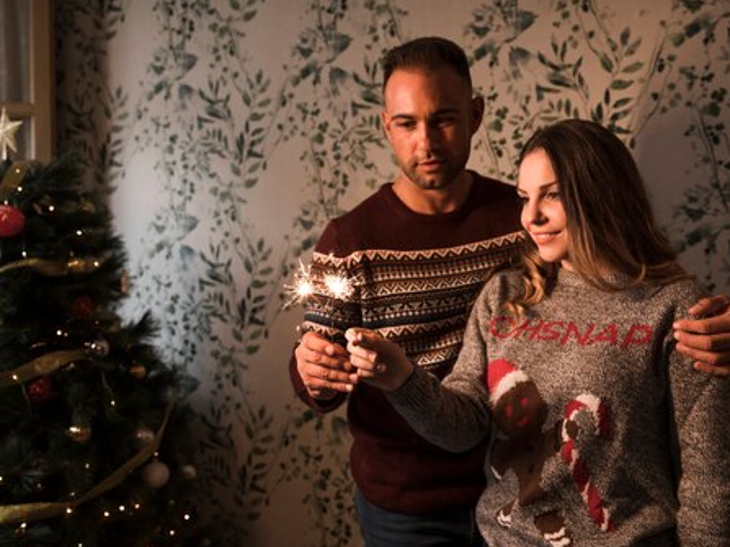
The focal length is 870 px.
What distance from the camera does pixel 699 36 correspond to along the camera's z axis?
1770 millimetres

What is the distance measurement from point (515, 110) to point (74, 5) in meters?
1.64

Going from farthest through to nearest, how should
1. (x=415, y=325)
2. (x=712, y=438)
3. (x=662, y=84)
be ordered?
(x=662, y=84)
(x=415, y=325)
(x=712, y=438)

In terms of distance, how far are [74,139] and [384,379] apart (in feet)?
6.75

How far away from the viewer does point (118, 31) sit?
9.25 ft

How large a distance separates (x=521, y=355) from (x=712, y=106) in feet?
2.60

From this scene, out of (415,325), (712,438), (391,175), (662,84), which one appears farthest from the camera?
(391,175)

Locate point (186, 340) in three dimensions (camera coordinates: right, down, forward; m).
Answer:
(-0.56, 0.21, 2.73)

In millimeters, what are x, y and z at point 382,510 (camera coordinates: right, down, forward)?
(32, 428, 1582)

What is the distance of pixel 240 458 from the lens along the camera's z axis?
2620 millimetres

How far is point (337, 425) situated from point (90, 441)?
679 mm

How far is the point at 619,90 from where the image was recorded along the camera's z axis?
1876mm

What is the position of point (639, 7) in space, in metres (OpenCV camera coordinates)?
(0.58, -0.56, 1.85)

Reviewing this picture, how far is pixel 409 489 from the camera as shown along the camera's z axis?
1540mm

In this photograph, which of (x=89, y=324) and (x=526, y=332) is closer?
(x=526, y=332)

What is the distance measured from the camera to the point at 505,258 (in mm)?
1537

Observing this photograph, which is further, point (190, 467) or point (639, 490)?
point (190, 467)

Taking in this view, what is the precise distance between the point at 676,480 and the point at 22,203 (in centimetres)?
153

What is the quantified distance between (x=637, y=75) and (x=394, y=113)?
64cm

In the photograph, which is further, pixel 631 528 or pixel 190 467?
pixel 190 467

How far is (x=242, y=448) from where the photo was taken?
8.59 feet

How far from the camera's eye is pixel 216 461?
267cm

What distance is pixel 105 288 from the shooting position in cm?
213
